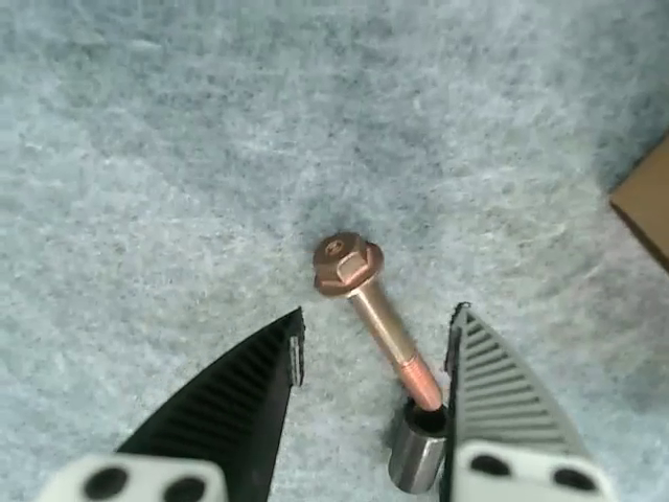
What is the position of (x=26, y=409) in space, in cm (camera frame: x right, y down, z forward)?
(-12.6, 6.4, 19.3)

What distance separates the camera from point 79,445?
0.202m

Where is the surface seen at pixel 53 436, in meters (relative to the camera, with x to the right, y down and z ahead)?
(-0.120, 0.079, 0.202)

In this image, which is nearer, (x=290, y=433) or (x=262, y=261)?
(x=262, y=261)

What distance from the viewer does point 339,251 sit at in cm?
12.4

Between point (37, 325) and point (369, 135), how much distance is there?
13.4cm

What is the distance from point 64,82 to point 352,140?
0.241ft

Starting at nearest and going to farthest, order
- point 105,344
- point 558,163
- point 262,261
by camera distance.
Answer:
1. point 558,163
2. point 262,261
3. point 105,344

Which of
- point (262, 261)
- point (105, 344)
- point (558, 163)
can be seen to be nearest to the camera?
point (558, 163)

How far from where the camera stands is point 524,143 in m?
0.115

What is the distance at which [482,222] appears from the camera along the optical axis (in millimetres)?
127

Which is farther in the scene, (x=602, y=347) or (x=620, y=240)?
(x=602, y=347)

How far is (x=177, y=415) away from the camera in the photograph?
9.0 centimetres

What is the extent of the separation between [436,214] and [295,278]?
0.152 feet

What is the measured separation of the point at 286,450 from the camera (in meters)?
0.191

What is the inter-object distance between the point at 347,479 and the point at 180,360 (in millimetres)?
88

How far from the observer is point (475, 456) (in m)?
0.077

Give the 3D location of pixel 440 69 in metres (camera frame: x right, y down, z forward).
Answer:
(0.024, -0.041, 0.108)

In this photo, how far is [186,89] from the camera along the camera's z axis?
0.116 metres

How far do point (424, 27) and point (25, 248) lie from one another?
133 millimetres

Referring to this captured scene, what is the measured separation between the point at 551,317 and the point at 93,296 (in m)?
0.145

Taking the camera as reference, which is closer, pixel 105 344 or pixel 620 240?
pixel 620 240

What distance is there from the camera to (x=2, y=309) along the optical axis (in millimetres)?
163
